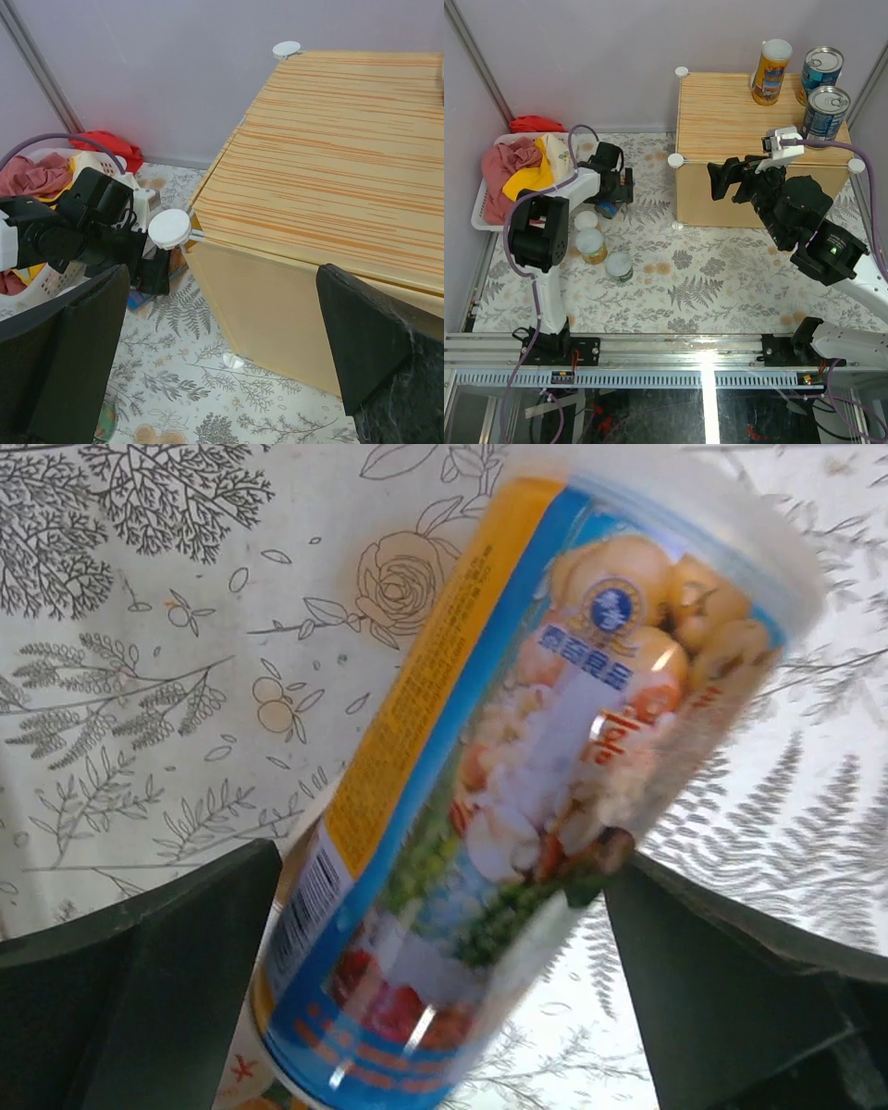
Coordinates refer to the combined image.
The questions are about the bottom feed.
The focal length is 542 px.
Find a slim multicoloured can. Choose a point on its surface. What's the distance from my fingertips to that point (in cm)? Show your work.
Where the fingertips would meet: pixel (433, 852), depth: about 14.9 cm
Slim multicoloured can: pixel (528, 792), depth: about 8.9 cm
Forward = object depth - fingertip depth = 8.9 - 14.9 = -6.0 cm
Right of the fingertips: about 1.7 cm
Down from the fingertips: about -1.7 cm
Straight-line distance = sqrt(forward^2 + right^2 + down^2) = sqrt((-6.0)^2 + 1.7^2 + (-1.7)^2) = 6.5 cm
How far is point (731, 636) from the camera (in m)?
0.081
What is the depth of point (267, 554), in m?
0.140
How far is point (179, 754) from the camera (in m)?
0.160
